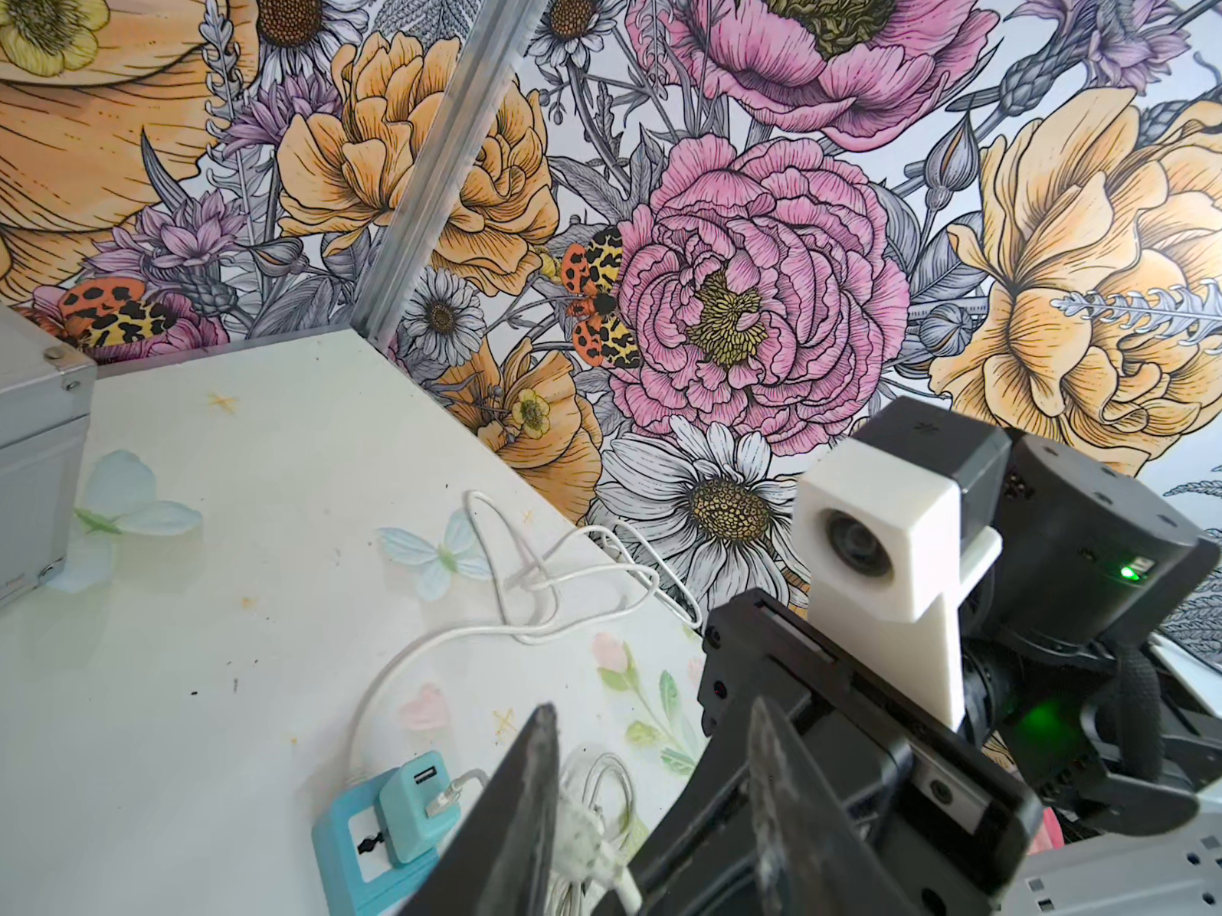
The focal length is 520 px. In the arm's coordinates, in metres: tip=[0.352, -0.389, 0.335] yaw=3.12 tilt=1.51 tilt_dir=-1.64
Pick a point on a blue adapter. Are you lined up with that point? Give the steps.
Blue adapter: pixel (419, 799)
Where the gripper would land if lowered vertically: below the picture
Gap right in the picture ≈ 0.025 m
Gap up in the picture ≈ 0.096 m
Picture right, in the arm's axes = (cos(yaw), sin(yaw)) = (cos(3.12), sin(3.12)) = (-1.000, 0.022)
Picture up, in the arm's axes = (-sin(yaw), cos(yaw)) = (-0.022, -1.000)
Move = gap right · picture right + gap up · picture up = 0.025 · (-1.000, 0.022) + 0.096 · (-0.022, -1.000) = (-0.027, -0.095) m
New position = tip + move = (0.352, -0.389) + (-0.027, -0.095) = (0.325, -0.484) m
Distance to move = √((-0.027)² + (-0.095)²) = 0.099 m
Lined up (within 0.02 m)? 0.099 ≥ 0.02, so no
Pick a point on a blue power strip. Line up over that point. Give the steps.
Blue power strip: pixel (363, 842)
Where the gripper would land if lowered vertically: below the picture
Gap right in the picture ≈ 0.013 m
Gap up in the picture ≈ 0.087 m
Picture right, in the arm's axes = (cos(yaw), sin(yaw)) = (cos(3.12), sin(3.12)) = (-1.000, 0.022)
Picture up, in the arm's axes = (-sin(yaw), cos(yaw)) = (-0.022, -1.000)
Move = gap right · picture right + gap up · picture up = 0.013 · (-1.000, 0.022) + 0.087 · (-0.022, -1.000) = (-0.015, -0.087) m
New position = tip + move = (0.352, -0.389) + (-0.015, -0.087) = (0.337, -0.476) m
Distance to move = √((-0.015)² + (-0.087)²) = 0.088 m
Lined up already (within 0.02 m)? 0.088 ≥ 0.02, so no
